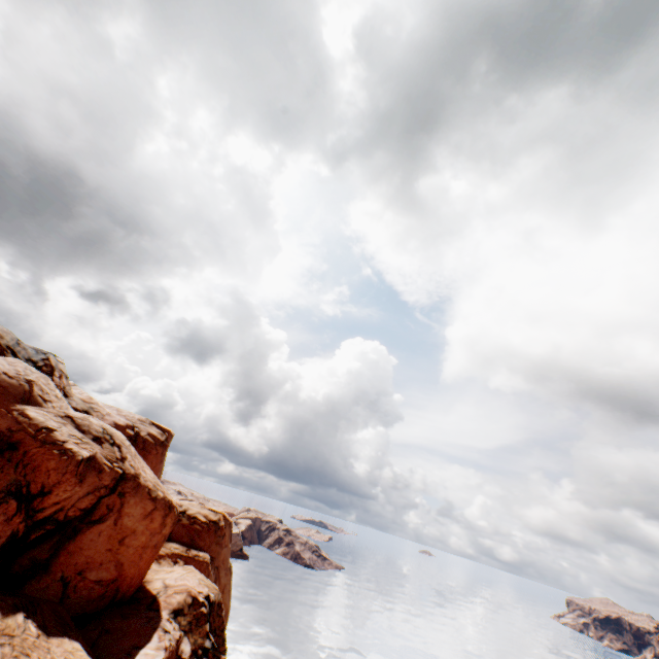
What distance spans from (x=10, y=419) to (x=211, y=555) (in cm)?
3479

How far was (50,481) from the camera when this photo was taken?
2205 cm

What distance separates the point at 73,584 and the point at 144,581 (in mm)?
7940

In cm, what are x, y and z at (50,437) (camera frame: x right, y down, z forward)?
(-1983, 766, 2345)

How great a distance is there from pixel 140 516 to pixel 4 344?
18.0 meters

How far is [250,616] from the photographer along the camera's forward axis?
69.1 m

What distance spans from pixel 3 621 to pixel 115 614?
41.2 ft

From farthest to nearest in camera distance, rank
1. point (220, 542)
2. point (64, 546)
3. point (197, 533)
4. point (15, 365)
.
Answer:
point (220, 542) → point (197, 533) → point (15, 365) → point (64, 546)

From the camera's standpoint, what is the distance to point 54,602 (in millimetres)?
20172

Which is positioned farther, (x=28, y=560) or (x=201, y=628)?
(x=201, y=628)

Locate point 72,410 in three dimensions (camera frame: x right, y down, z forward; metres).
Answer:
(-22.37, 7.04, 28.69)

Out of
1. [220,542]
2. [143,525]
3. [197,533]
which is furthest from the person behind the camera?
[220,542]

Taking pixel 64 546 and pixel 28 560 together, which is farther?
pixel 64 546

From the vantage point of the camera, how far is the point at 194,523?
45.9 metres

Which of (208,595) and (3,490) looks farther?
(208,595)

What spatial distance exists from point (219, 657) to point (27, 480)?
20759 mm

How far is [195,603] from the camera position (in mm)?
28219

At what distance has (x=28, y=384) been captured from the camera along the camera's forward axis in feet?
82.8

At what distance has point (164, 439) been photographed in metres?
39.2

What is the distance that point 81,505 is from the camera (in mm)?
23953

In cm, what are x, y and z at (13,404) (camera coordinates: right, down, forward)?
(-2251, 532, 2350)

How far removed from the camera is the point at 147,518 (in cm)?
2886

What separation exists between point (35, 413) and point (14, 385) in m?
2.72
